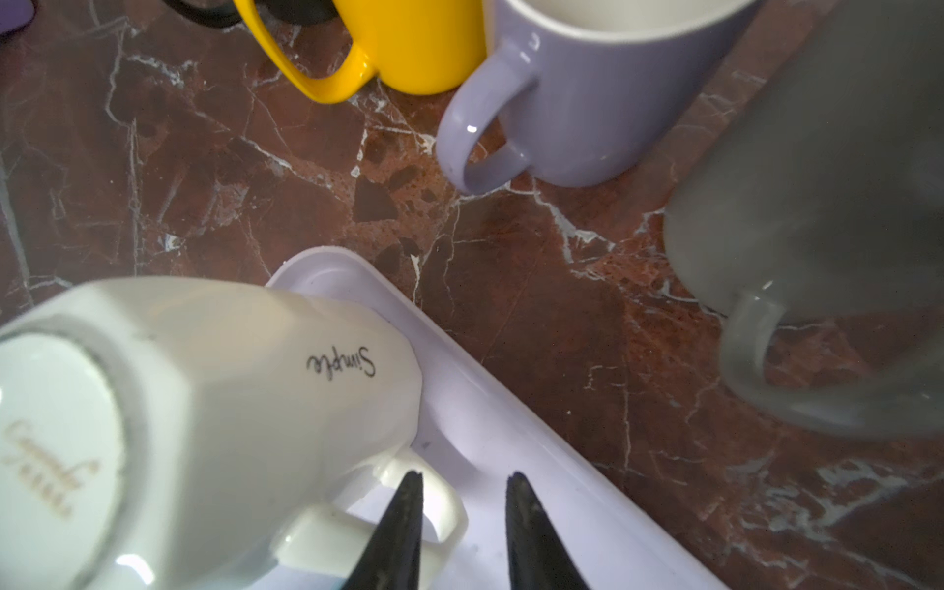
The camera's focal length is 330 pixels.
The white mug at 204,388 lies to the gripper's left.
